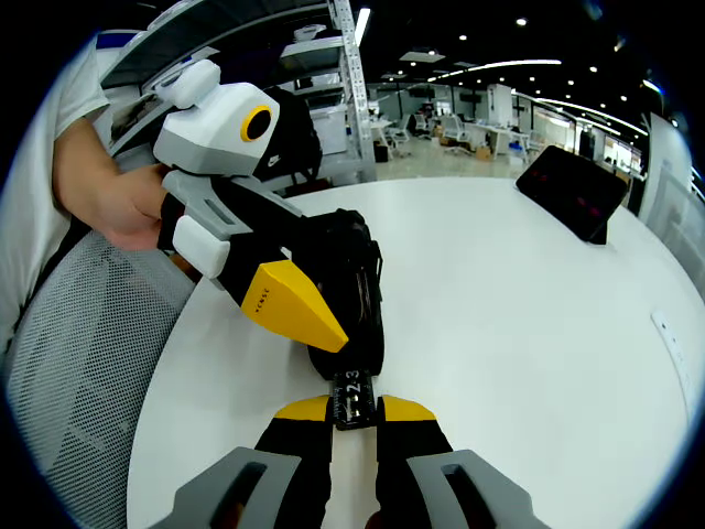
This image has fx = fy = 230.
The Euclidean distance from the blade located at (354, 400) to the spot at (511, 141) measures 466 cm.
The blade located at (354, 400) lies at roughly 11 cm from the camera.
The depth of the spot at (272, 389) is 14 cm.
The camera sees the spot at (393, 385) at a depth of 14 cm.
